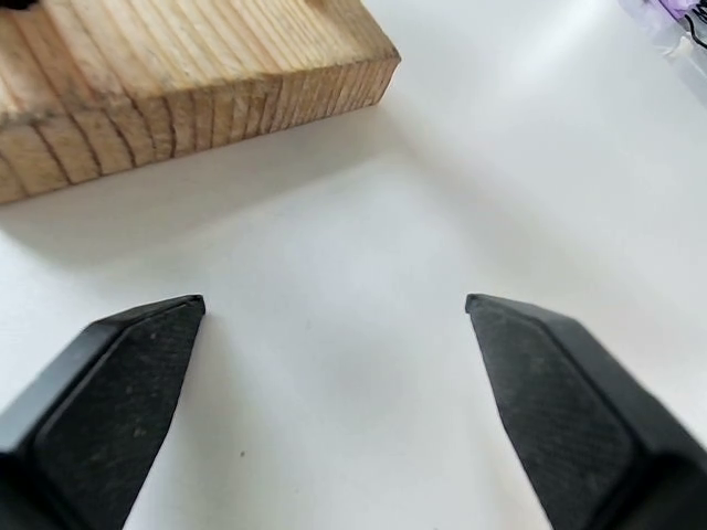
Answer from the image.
The offset in depth of point x=225, y=157 relative to point x=156, y=385 is 2in.
The 3D distance between point x=85, y=189 and point x=214, y=458 comes to 3in.
From the lens, point x=260, y=222 is about 5in away.
Relative to the camera, point x=373, y=275 sits at a depth of 5in.
The distance from the camera to point x=214, y=458 is 3in.
By my estimate, point x=409, y=198 is 6in from the camera.
